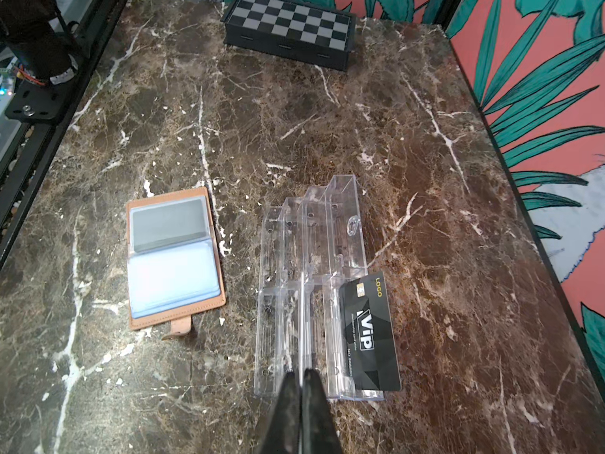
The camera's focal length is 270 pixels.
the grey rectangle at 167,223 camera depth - 33.7 cm
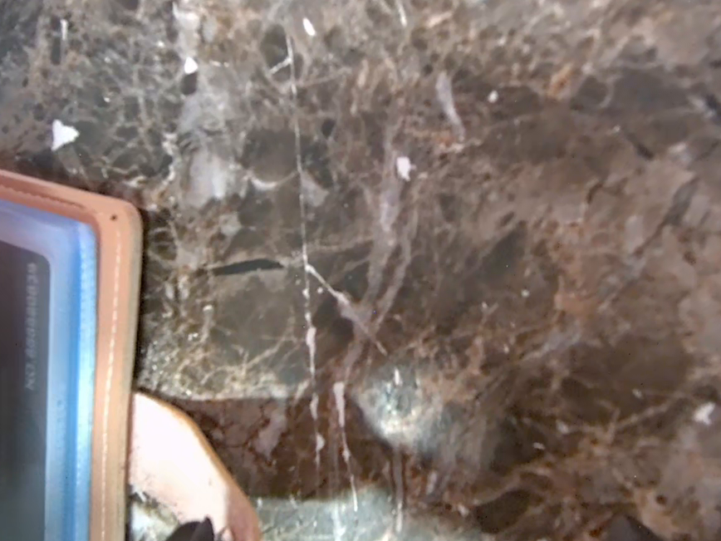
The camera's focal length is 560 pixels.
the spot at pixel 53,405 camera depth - 12.8 cm
